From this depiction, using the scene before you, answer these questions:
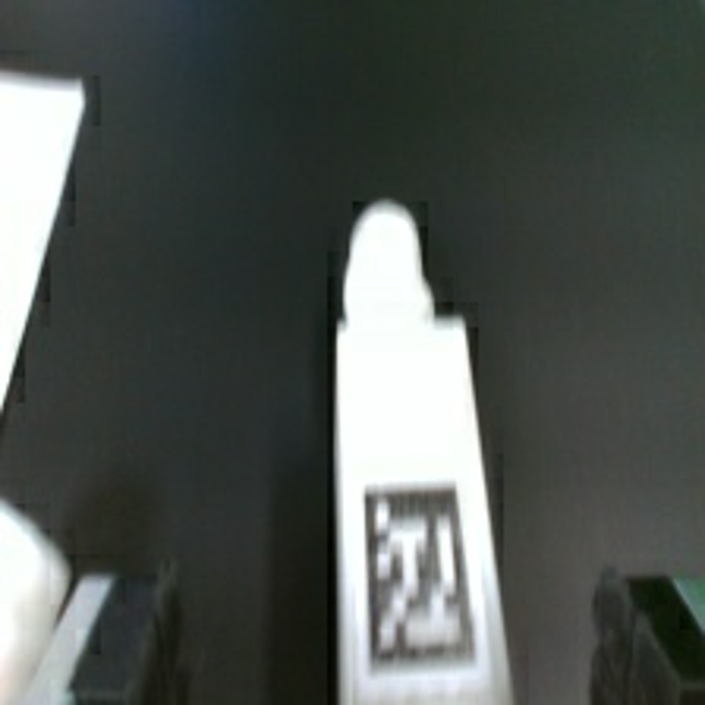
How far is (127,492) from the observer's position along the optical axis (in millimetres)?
130

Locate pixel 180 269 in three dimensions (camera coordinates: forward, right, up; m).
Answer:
(0.156, -0.055, 0.014)

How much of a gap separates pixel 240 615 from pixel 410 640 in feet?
0.162

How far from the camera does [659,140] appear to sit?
192mm

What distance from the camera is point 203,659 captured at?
117 mm

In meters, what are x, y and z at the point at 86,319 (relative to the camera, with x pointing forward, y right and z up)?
(0.148, -0.080, 0.005)

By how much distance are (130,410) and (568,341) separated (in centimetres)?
13.1

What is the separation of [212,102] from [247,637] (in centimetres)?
11.3

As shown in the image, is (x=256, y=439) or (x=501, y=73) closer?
(x=256, y=439)

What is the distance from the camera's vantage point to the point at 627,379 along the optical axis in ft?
0.502

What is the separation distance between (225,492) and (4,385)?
2.55 inches

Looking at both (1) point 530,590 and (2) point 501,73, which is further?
(2) point 501,73

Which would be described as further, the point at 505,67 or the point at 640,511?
the point at 505,67

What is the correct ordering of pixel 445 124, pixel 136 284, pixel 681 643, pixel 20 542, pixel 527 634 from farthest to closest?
pixel 445 124
pixel 136 284
pixel 527 634
pixel 20 542
pixel 681 643

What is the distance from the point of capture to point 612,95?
0.199 m

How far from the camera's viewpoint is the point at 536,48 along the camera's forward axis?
0.206 meters

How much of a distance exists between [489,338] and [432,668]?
0.079m

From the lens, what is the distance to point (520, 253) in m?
0.168

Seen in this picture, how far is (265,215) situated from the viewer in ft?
0.545

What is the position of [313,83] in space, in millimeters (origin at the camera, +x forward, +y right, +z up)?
(190, -17, 57)

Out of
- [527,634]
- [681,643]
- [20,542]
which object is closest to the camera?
[681,643]

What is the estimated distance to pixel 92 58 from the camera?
7.34 inches

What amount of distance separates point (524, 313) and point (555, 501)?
3.7cm
